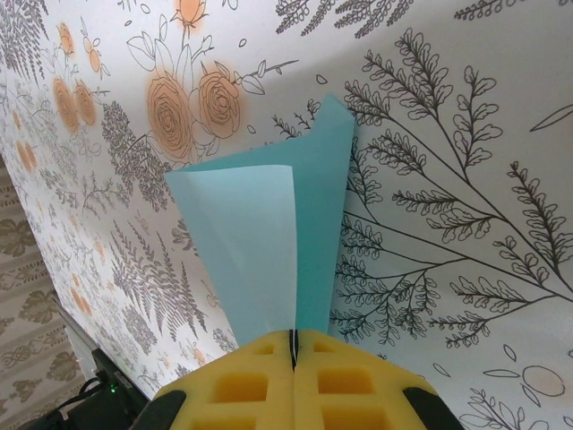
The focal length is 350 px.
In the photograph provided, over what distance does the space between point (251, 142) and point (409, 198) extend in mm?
66

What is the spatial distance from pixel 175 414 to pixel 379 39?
94 millimetres

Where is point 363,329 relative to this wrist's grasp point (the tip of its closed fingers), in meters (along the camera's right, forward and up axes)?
(0.026, 0.036, -0.007)

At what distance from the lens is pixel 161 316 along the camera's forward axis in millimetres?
274

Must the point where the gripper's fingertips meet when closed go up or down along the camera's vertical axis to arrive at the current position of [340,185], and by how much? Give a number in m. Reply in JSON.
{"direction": "up", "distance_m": 0.044}

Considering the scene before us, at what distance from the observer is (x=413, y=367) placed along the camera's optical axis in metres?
0.12

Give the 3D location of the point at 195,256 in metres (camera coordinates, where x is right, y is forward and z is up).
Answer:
(-0.053, 0.199, -0.024)

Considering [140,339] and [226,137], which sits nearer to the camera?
[226,137]

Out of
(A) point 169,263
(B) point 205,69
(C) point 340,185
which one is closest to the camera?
(C) point 340,185

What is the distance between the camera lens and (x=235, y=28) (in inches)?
4.78

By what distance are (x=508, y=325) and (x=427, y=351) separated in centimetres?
2.9

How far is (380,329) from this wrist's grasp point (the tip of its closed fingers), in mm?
43

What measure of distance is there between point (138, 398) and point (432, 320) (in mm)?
426

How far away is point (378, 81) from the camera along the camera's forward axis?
94mm

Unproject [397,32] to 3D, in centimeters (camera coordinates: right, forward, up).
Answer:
(2.7, 8.6, 4.5)

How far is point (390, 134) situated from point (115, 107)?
0.18 m

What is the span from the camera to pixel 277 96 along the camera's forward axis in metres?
0.12

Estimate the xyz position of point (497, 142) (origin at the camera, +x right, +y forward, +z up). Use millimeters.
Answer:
(48, 80, 16)

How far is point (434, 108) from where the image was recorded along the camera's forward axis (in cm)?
8.6

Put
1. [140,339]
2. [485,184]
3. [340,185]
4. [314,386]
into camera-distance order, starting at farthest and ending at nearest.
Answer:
[140,339] → [340,185] → [485,184] → [314,386]

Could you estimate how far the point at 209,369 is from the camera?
7.0cm

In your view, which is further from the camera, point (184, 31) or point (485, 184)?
point (184, 31)

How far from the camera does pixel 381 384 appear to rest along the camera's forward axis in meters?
0.06

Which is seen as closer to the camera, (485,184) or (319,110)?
(485,184)

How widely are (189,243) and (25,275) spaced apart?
1.949 ft

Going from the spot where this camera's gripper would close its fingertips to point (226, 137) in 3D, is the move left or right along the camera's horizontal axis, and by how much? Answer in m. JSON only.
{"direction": "left", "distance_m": 0.027}

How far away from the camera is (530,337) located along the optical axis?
8.9cm
